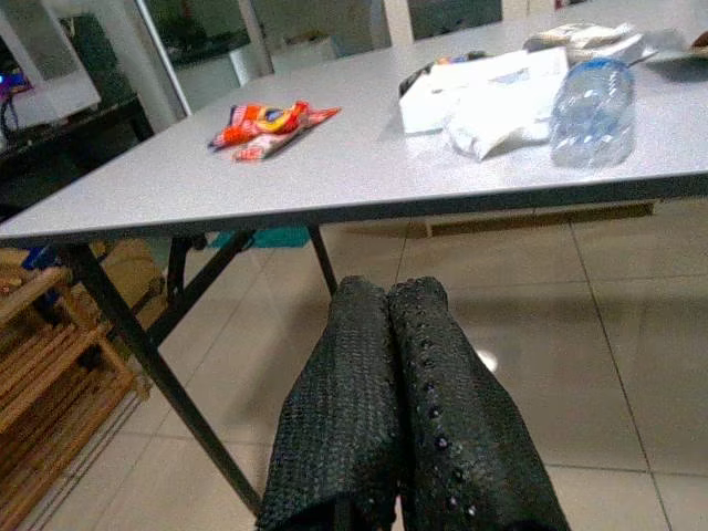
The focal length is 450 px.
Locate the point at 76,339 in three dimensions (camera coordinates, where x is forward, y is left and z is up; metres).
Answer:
(1.135, 0.696, -0.194)

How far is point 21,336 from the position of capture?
1.198 metres

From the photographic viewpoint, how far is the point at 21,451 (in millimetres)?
1123

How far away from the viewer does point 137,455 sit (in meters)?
1.132

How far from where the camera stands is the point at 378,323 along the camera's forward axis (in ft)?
0.258

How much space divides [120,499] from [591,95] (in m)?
1.211

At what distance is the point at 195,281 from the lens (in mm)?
797

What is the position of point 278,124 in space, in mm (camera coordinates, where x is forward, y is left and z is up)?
(557, 91, 172)

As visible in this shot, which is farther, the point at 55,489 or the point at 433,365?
the point at 55,489

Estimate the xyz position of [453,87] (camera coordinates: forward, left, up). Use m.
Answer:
(0.483, -0.111, 0.190)

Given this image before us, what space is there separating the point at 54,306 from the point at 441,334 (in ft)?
4.648

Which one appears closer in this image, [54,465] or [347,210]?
[347,210]

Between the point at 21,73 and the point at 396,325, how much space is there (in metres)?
1.681

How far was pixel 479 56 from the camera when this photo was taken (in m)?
0.538

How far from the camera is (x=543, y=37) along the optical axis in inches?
19.08

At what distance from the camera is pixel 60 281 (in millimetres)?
1091

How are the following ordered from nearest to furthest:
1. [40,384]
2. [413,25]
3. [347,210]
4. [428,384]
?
[428,384] → [347,210] → [40,384] → [413,25]

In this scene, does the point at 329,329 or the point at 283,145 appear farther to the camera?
the point at 283,145

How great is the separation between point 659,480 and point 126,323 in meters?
0.942

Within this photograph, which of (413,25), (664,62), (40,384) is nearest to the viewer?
(664,62)

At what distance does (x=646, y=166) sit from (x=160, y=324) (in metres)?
0.690

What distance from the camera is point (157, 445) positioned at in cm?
114.3
